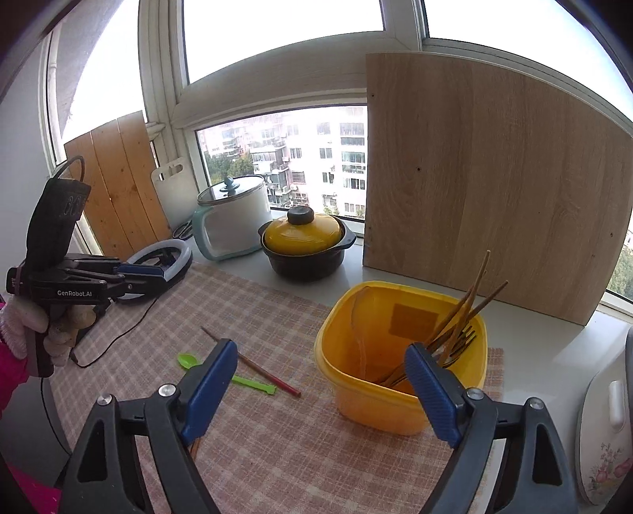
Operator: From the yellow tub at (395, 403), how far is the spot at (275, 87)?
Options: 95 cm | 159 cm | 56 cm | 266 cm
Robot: 56 cm
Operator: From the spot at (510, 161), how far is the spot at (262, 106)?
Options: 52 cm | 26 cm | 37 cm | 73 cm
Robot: 52 cm
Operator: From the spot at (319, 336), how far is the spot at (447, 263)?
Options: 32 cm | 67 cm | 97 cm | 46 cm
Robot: 32 cm
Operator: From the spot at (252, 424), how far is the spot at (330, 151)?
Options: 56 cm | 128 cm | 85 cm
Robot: 56 cm
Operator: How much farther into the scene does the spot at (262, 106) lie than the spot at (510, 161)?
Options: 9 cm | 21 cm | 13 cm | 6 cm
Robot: 21 cm
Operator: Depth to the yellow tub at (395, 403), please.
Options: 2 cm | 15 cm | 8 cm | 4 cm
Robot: 15 cm
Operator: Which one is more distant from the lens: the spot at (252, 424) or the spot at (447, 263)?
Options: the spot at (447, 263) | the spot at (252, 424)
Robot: the spot at (447, 263)
